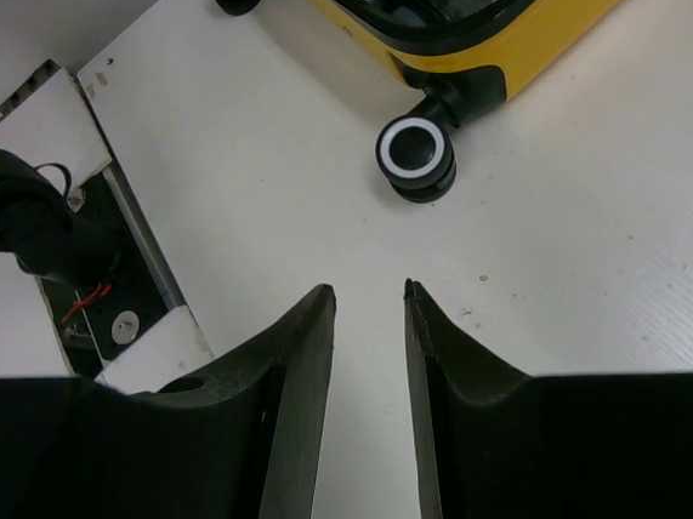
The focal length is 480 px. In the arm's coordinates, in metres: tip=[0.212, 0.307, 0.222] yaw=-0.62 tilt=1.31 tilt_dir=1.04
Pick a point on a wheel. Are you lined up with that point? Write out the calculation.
Wheel: pixel (414, 149)
Going straight down, the gripper lands at: (472, 374)
Offset right in the image ≈ -0.019 m
Offset up in the image ≈ 0.146 m
Image right, in the arm's axes = (cos(yaw), sin(yaw)) = (cos(-0.62), sin(-0.62)) = (0.814, -0.581)
Image up, in the arm's axes = (-sin(yaw), cos(yaw)) = (0.581, 0.814)
Move = offset right · image right + offset up · image up = -0.019 · (0.814, -0.581) + 0.146 · (0.581, 0.814) = (0.069, 0.130) m
Target = tip + move = (0.212, 0.307) + (0.069, 0.130) = (0.281, 0.437) m
Distance to move = √(0.069² + 0.130²) = 0.147 m
Lined up (within 0.02 m)? 0.147 ≥ 0.02, so no
